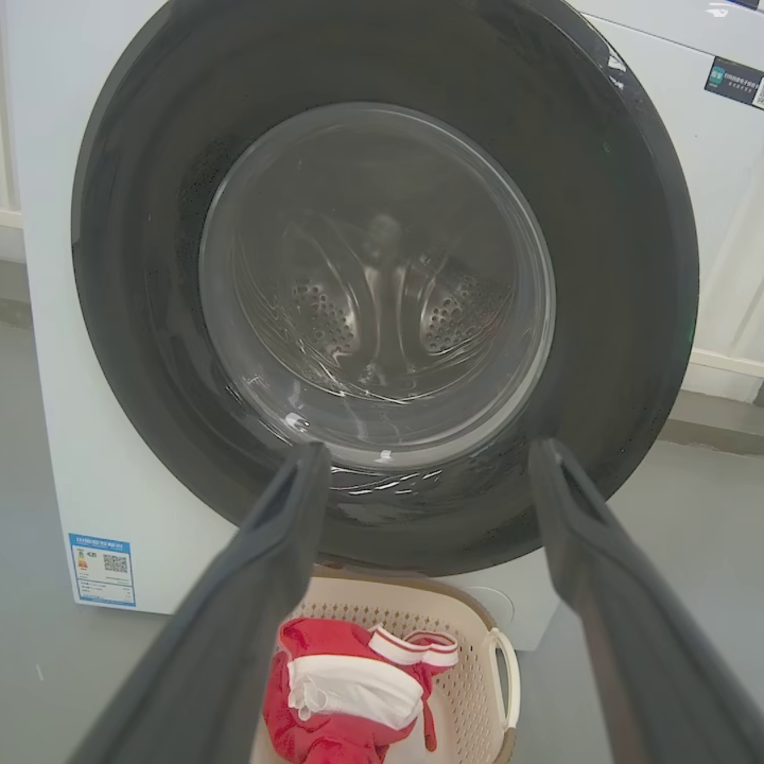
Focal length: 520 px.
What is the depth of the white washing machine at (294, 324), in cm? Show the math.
True size: about 56.2 cm
Opposite edges: (35, 324), (692, 324)
Size in the image = 692 - 35 = 657 px
Distance = focal length * true size / size in the image = 520 * 56.2 / 657 = 44.5 cm
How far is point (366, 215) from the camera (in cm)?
47.0
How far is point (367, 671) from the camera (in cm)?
52.5
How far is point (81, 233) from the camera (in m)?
0.404
